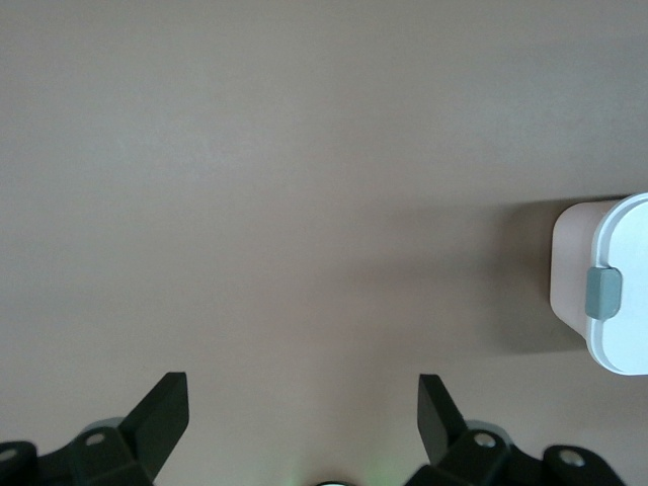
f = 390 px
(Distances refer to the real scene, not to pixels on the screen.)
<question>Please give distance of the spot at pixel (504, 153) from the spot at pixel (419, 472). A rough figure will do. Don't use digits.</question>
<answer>Sixty-one centimetres</answer>
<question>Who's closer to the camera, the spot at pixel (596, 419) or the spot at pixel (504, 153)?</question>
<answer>The spot at pixel (504, 153)</answer>
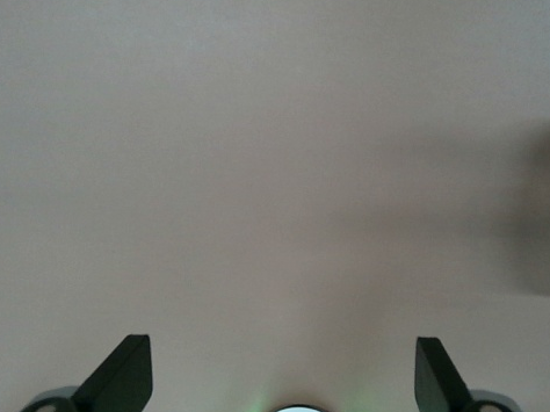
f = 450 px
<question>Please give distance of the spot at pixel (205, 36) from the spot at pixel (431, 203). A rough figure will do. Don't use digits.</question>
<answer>Thirty-eight centimetres</answer>
